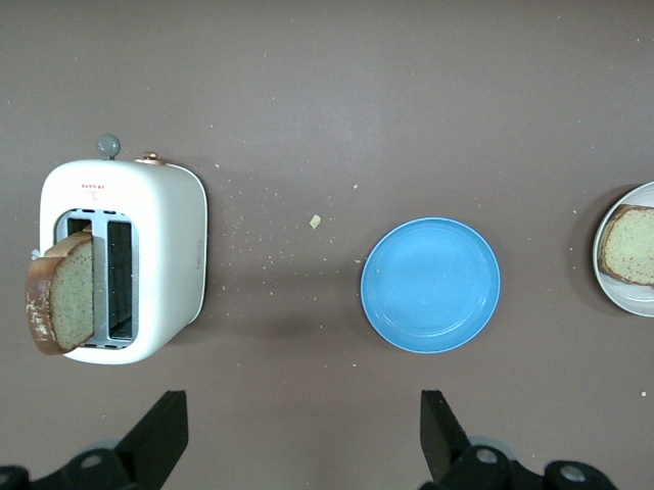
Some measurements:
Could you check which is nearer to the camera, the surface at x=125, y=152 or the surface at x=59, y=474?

surface at x=59, y=474

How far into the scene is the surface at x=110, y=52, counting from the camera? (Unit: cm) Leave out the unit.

53

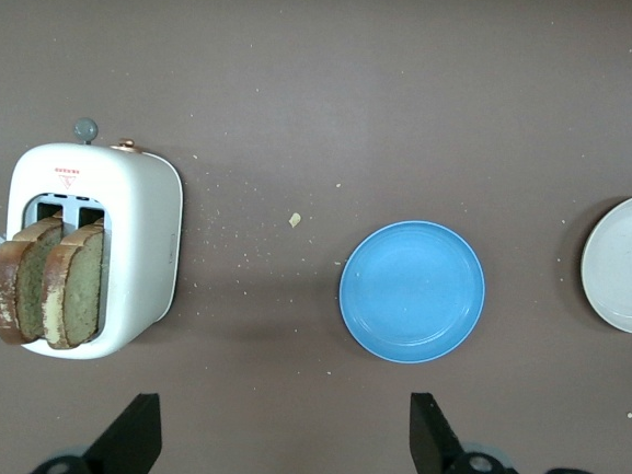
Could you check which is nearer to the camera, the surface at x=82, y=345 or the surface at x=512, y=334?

surface at x=82, y=345

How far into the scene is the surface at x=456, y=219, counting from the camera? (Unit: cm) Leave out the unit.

59

